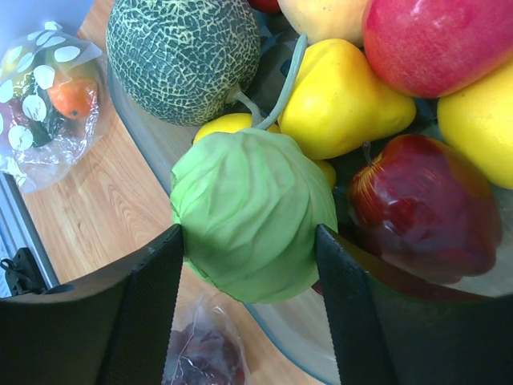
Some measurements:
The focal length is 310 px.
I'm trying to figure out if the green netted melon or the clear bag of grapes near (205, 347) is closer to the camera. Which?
the green netted melon

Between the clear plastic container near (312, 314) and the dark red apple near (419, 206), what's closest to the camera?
the dark red apple

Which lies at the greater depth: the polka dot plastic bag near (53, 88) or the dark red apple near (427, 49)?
the polka dot plastic bag

